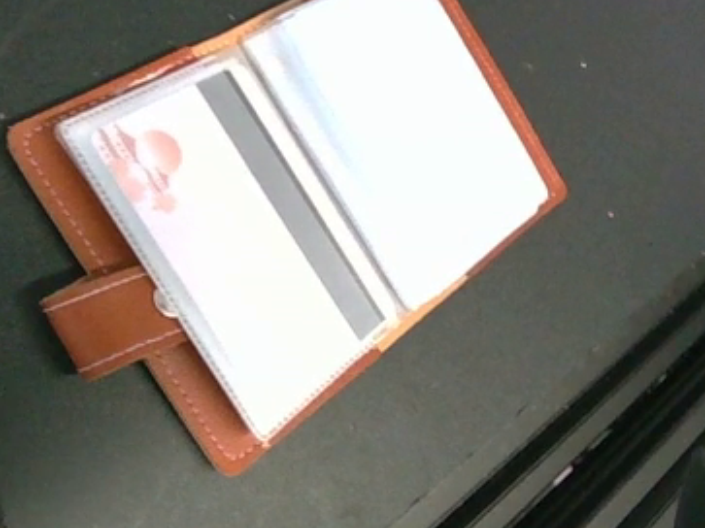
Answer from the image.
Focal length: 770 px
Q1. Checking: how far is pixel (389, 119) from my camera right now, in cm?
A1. 23.5

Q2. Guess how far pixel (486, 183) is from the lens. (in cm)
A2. 25.1

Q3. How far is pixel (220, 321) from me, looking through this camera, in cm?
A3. 19.4

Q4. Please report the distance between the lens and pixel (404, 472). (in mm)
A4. 228

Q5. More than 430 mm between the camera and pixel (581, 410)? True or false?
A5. false

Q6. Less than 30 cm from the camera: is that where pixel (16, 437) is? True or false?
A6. true

